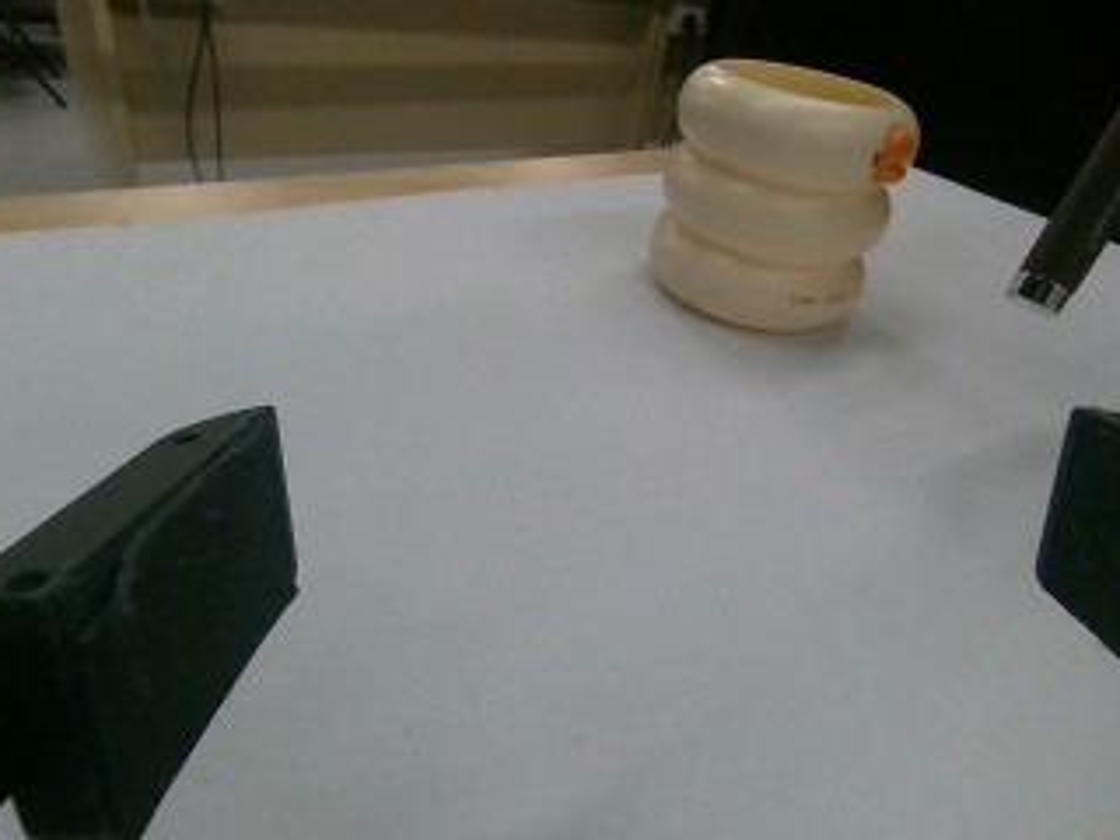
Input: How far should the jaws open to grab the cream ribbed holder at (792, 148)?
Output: I'd put it at 9.6 centimetres.
